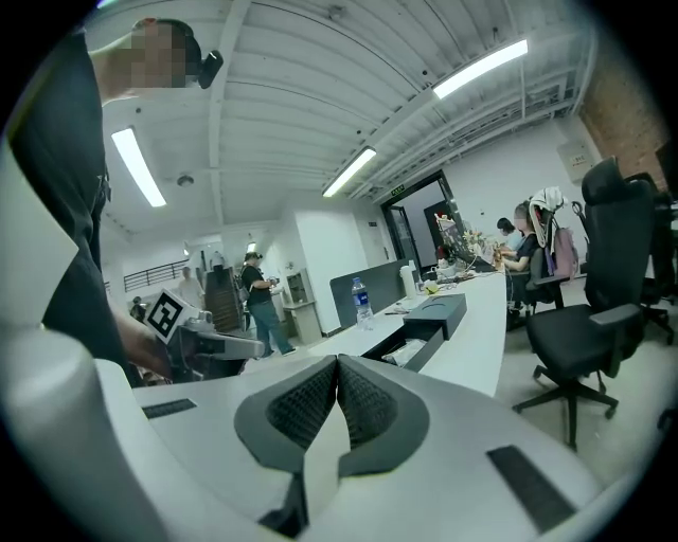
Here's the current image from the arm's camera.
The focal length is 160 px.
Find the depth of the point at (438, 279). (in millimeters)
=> 1119 mm
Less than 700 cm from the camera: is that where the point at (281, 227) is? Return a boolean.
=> true
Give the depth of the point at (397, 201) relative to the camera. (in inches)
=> 149.5 in
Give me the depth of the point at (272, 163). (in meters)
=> 1.979 m
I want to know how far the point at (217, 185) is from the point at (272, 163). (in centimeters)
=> 85.1 cm
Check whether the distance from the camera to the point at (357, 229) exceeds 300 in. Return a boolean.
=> false
